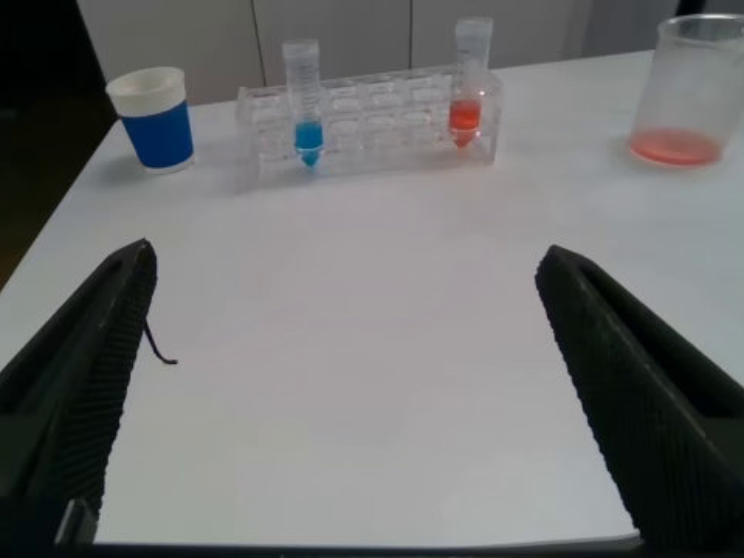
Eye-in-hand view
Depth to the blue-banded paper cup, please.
515 mm
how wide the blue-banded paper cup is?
63 mm
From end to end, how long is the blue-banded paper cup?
106 mm
